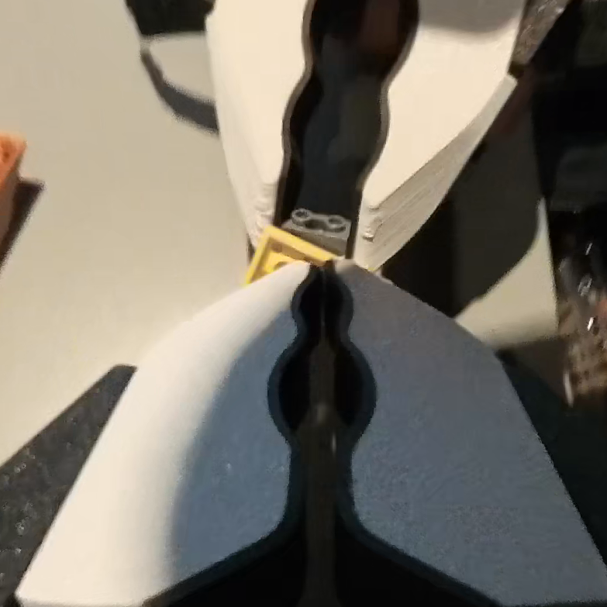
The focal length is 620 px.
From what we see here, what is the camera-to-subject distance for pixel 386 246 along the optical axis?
143 mm

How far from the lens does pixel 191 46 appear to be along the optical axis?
0.236 meters

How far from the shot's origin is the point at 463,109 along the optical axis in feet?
0.434

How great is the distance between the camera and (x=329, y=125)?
0.221m

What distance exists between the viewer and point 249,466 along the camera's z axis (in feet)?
0.256

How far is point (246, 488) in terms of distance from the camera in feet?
0.245

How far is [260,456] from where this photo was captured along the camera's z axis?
0.079 meters
